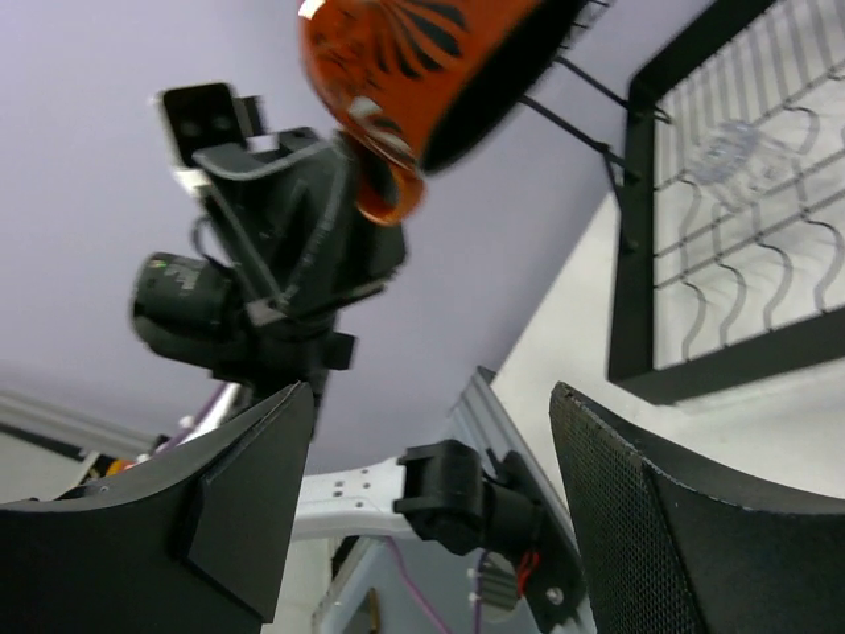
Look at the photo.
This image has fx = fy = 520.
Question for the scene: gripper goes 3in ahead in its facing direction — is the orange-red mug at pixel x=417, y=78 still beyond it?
no
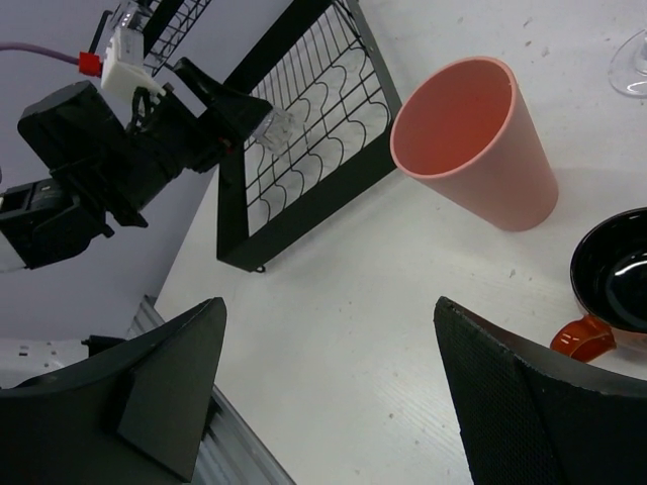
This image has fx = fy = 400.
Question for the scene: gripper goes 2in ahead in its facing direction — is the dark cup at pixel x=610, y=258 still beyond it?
yes
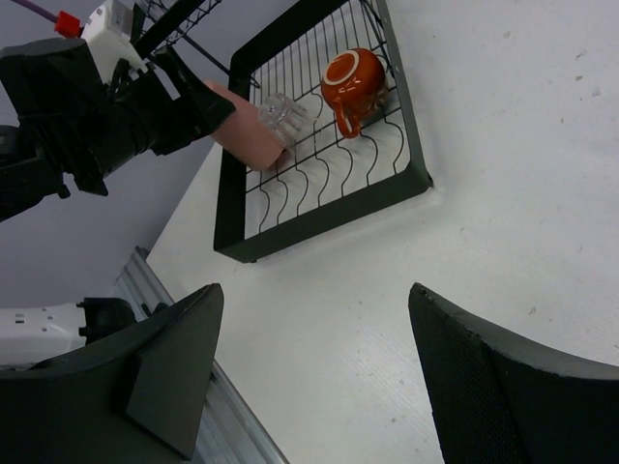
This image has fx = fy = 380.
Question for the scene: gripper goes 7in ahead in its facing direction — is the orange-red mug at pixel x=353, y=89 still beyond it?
yes
